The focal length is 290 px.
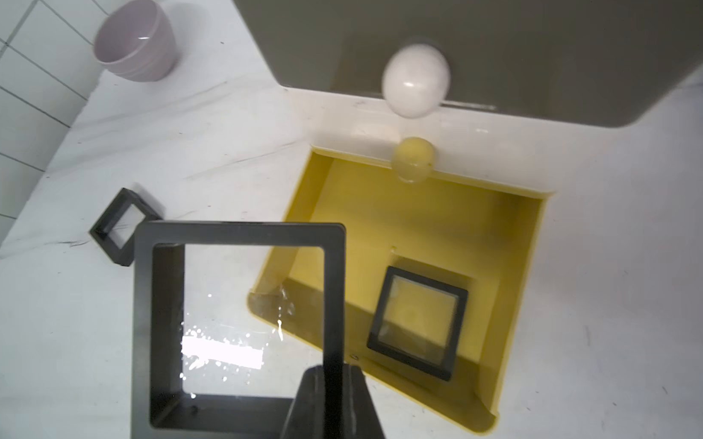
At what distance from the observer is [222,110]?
0.388 m

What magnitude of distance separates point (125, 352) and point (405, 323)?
31.1cm

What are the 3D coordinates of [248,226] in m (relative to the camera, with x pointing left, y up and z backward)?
(0.034, -0.002, -0.092)

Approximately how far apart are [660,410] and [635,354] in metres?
0.035

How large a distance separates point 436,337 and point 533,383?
0.258 ft

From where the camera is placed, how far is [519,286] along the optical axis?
215 mm

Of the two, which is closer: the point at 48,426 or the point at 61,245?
the point at 48,426

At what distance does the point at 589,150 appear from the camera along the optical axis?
163mm

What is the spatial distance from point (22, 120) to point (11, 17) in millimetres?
124

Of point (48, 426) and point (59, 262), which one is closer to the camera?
point (48, 426)

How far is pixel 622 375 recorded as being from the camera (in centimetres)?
23.4

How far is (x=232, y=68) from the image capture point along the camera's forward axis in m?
0.410

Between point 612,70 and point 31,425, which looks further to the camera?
point 31,425

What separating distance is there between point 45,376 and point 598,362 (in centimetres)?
56.7

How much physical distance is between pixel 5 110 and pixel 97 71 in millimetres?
132

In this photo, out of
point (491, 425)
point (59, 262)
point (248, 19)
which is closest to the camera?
point (248, 19)

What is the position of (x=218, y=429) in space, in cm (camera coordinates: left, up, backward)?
(4.5, -6.6, -9.4)

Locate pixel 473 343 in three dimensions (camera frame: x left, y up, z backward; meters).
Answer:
(-0.104, -0.100, -0.256)

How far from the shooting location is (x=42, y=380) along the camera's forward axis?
1.037ft

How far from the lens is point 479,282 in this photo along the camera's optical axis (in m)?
0.269

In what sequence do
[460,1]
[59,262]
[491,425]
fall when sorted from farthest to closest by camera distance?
[59,262] > [491,425] > [460,1]

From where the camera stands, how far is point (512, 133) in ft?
0.549

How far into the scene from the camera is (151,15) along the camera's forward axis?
420mm
